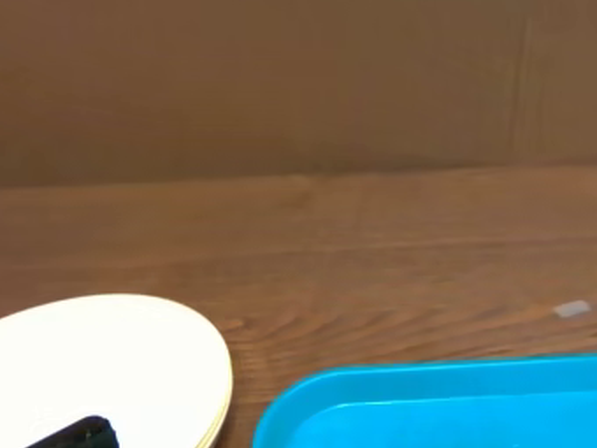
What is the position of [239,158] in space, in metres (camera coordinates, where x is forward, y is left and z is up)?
(0.642, 0.061, 0.070)

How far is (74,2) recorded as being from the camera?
1.913 ft

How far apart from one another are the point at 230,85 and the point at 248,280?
9.42 inches

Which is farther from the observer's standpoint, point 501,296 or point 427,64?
point 427,64

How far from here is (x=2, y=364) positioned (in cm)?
37.8

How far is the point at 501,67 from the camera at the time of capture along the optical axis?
1.812 ft

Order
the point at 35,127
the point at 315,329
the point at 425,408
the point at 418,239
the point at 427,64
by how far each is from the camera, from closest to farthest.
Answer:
the point at 425,408 → the point at 315,329 → the point at 418,239 → the point at 427,64 → the point at 35,127

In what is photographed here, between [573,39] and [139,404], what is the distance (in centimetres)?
49.4

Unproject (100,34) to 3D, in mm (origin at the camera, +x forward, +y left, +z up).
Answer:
(594, 186, 182)

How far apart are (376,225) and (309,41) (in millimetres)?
198

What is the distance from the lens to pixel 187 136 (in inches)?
25.04

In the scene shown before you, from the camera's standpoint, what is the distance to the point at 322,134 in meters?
0.614

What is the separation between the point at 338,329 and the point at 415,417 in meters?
0.094

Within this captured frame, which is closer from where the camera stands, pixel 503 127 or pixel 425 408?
pixel 425 408

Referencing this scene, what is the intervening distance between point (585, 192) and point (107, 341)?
0.431 m

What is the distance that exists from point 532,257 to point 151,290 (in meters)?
0.296

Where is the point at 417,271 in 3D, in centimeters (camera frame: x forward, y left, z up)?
(43.1, -9.2, -3.7)

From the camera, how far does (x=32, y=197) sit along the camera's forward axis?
2.075 ft

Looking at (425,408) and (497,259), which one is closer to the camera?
(425,408)

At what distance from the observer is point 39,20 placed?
1.959 ft

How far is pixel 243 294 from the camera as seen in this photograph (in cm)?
43.3

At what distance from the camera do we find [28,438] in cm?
33.1

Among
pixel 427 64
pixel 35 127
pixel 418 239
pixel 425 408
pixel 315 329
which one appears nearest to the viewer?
pixel 425 408
